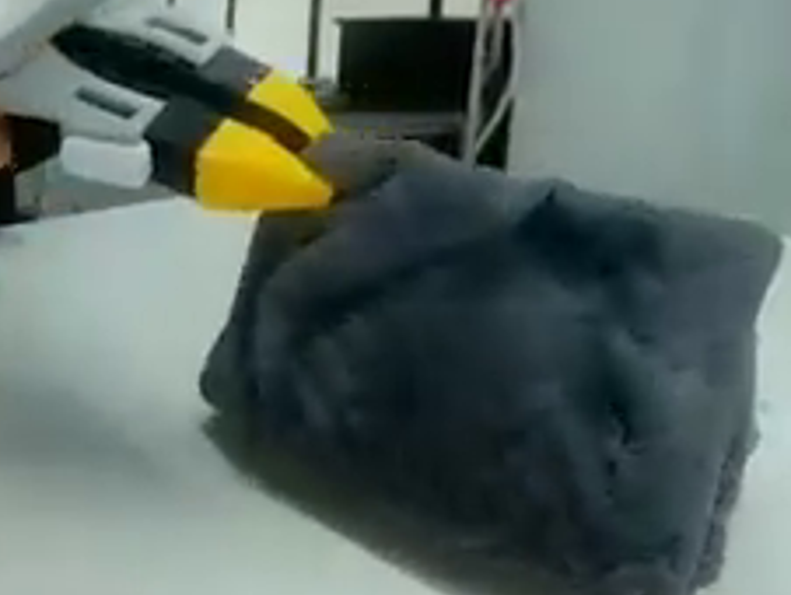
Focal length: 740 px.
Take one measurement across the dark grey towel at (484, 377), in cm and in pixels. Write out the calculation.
True size ≈ 12.9 cm
Endpoints: (447, 549), (527, 183)
Apparent size = √((527 - 447)² + (549 - 183)²) = 375 px
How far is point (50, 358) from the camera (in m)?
0.38
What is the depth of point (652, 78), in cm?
257.8
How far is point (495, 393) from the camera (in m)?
0.23
